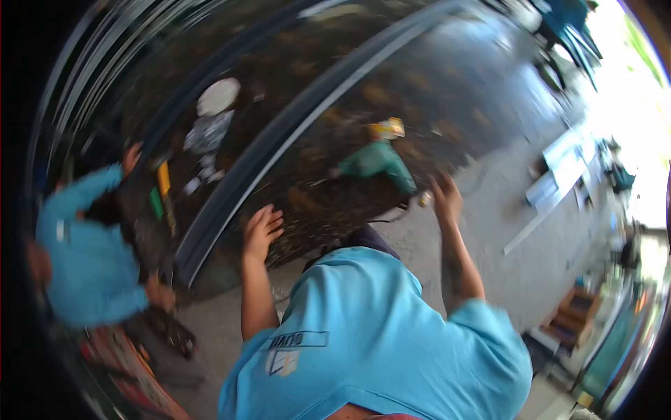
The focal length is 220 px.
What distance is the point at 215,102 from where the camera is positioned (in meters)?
0.535

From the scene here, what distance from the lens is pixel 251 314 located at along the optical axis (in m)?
0.343

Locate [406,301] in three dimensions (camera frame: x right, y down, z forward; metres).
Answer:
(0.072, 0.135, 0.279)

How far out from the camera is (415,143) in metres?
0.594

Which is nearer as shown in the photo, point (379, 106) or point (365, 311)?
point (365, 311)

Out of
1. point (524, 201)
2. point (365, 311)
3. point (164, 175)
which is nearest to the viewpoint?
point (365, 311)

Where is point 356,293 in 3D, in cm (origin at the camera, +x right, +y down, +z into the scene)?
(0.2, 13.3, 31.1)

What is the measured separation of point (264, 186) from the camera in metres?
0.553

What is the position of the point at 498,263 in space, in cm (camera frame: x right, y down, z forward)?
(115.2, 45.6, 141.0)

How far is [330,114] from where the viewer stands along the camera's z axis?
1.928 ft

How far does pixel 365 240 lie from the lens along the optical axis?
63.8 cm

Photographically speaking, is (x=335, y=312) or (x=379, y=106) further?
(x=379, y=106)

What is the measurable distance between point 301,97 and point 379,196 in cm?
34.8

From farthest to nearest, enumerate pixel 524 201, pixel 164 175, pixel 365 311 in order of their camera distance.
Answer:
pixel 524 201 > pixel 164 175 > pixel 365 311

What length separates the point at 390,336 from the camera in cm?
21.4

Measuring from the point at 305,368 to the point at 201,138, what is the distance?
649 mm

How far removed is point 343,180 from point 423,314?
0.399m

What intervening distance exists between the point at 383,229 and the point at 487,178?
82.9cm

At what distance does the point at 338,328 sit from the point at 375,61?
696 mm

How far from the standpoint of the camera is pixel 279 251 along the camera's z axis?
1.823ft

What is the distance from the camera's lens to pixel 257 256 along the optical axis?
0.429 meters

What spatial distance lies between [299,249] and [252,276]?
18.4 centimetres

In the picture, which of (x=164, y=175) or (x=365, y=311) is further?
(x=164, y=175)
